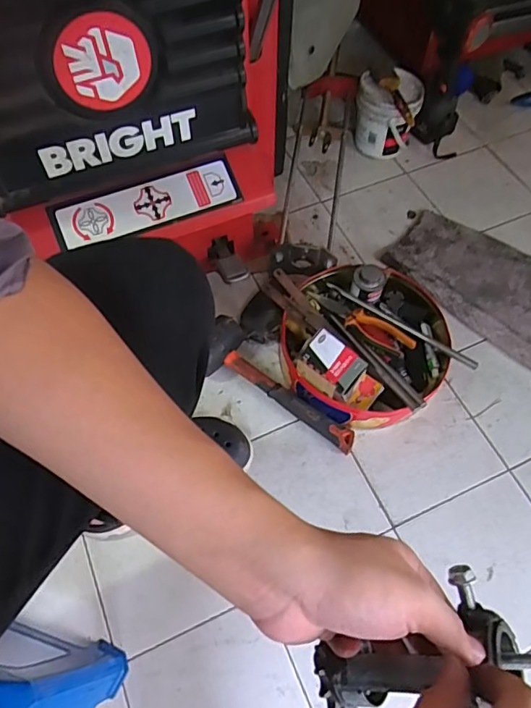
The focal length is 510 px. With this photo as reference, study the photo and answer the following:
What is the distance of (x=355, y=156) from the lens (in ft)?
3.501

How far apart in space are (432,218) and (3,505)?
895 millimetres

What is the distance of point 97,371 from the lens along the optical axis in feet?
0.819

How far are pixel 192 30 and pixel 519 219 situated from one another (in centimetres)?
75.2

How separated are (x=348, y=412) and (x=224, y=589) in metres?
0.507

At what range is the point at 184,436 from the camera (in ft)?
0.820

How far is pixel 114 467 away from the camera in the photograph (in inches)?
9.49

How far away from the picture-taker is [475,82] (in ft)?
3.853

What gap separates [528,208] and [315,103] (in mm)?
519

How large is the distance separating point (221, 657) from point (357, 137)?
96.1cm

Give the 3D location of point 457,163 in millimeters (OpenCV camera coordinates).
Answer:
(405, -402, 1067)

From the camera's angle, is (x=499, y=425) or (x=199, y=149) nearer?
(x=199, y=149)

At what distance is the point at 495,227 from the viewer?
0.996 m

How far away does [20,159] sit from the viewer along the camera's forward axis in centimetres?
57.0

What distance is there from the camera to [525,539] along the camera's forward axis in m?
0.702

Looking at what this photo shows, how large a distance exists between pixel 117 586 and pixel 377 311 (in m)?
0.562

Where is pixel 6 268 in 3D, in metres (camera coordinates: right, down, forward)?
(-0.124, -0.041, 0.243)

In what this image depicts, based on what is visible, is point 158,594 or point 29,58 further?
point 158,594

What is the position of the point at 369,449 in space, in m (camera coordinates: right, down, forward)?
(0.157, 0.144, 0.764)

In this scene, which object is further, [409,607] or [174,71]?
[174,71]

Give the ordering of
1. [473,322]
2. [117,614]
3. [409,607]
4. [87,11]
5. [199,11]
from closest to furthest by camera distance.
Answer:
[409,607]
[87,11]
[199,11]
[117,614]
[473,322]

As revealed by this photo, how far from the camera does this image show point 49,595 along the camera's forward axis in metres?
0.660

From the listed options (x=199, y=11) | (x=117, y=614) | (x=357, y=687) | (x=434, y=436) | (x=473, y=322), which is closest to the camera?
(x=357, y=687)
